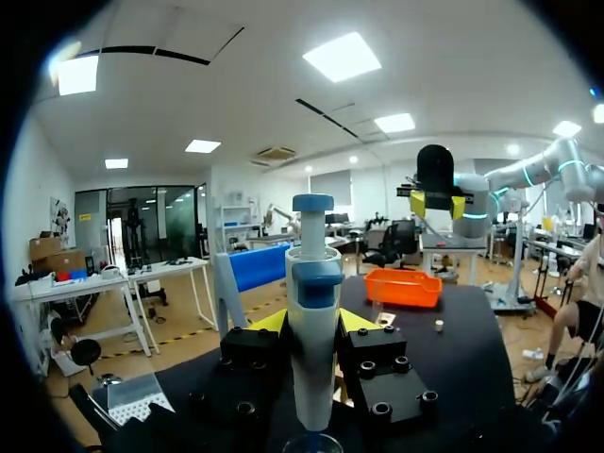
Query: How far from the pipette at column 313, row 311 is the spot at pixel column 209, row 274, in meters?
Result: 4.416
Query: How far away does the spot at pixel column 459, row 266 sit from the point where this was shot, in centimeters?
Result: 317.9
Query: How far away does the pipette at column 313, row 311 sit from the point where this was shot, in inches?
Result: 3.7
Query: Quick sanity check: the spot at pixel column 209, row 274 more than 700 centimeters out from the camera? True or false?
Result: False.
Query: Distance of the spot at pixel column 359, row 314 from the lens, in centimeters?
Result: 61.8
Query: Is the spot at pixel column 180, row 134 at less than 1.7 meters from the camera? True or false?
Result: False.
